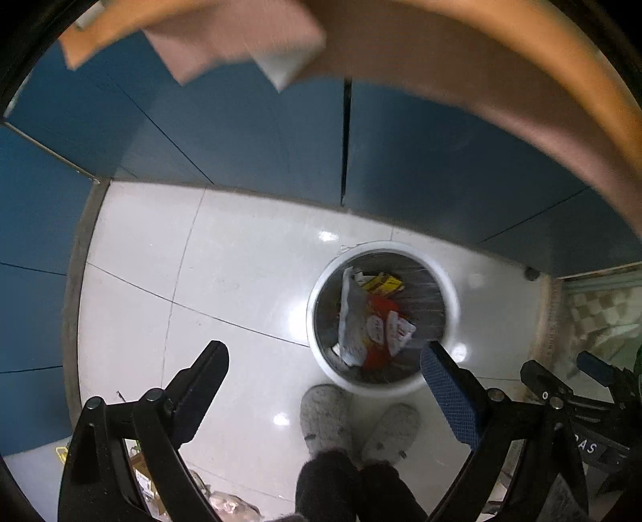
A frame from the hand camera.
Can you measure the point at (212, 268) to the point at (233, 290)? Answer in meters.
roughly 0.087m
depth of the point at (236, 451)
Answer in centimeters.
Estimated at 53.0cm.
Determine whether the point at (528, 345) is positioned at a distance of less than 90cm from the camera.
Yes
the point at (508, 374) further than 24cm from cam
Yes
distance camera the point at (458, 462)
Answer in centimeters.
It's 48.3cm away.
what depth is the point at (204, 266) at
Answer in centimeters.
Roughly 59.8cm.
